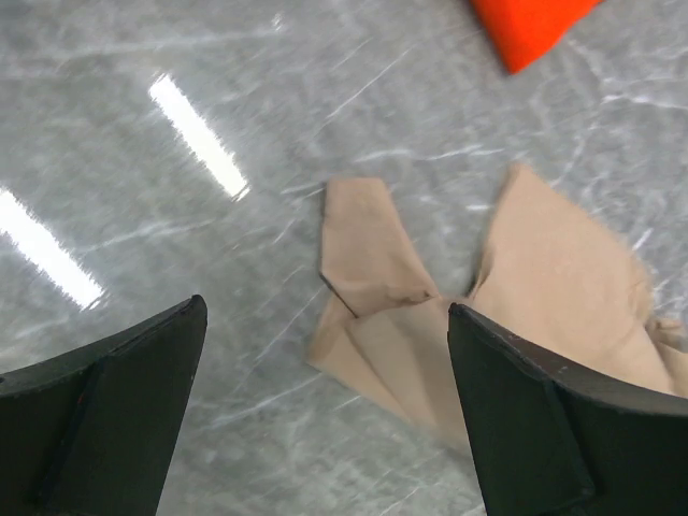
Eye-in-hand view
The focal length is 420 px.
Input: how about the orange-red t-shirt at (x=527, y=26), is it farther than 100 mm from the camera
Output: yes
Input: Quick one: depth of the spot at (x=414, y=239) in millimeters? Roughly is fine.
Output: about 319 mm
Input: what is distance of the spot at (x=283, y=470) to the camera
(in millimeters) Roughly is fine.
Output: about 299 mm
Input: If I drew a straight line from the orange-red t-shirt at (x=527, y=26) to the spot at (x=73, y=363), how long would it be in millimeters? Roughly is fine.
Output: about 341 mm
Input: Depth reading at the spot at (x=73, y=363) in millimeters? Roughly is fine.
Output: about 88 mm
